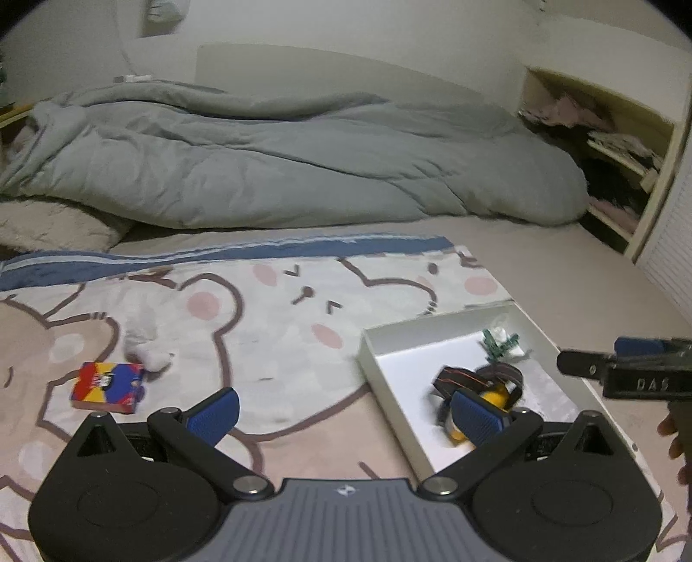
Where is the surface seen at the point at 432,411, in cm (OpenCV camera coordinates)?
(10.1, 11.2, 35.5)

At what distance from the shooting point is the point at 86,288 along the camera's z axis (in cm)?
38.2

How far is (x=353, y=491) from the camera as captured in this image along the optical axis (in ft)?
0.197

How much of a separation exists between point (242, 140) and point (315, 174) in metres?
0.194

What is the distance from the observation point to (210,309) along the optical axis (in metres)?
0.408

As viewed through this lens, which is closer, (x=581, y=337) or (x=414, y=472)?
(x=414, y=472)

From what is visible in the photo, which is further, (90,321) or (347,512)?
(90,321)

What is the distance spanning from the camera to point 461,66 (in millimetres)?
992

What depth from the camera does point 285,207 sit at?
0.615 metres

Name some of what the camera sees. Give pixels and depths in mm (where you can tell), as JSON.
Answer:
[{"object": "rumpled grey duvet", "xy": [268, 160], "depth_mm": 619}, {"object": "small white plush", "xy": [147, 350], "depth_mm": 322}, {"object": "shallow white box", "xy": [381, 368]}, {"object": "bear-print blanket", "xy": [268, 311], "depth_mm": 429}, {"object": "yellow headlamp", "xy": [495, 396]}]

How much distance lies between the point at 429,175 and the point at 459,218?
0.539 ft

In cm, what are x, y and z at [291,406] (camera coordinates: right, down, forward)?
(-5.8, 9.8, 33.7)

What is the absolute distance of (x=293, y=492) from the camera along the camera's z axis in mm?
59

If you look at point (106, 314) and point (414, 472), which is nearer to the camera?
point (414, 472)

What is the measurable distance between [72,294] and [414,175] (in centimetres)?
75.3

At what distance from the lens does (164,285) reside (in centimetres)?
41.6

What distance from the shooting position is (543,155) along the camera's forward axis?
3.094ft

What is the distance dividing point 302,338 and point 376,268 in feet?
0.620
